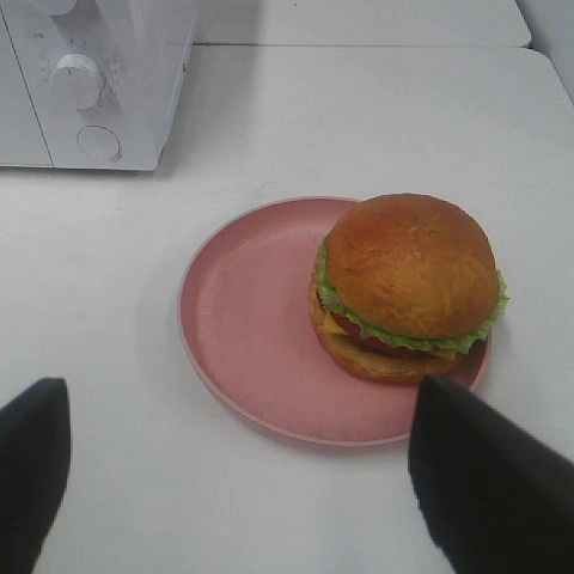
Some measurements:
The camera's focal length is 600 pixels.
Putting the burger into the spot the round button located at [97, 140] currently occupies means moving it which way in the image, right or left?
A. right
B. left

B

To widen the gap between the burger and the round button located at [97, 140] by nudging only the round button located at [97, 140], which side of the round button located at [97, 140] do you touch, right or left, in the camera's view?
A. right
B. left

A

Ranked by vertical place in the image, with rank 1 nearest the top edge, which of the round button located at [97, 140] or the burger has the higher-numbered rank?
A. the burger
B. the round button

A

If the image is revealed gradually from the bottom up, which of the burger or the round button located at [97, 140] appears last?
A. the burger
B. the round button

B

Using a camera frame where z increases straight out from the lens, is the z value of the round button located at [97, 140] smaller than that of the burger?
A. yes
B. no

B

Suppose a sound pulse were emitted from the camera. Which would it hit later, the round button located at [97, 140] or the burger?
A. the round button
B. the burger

A

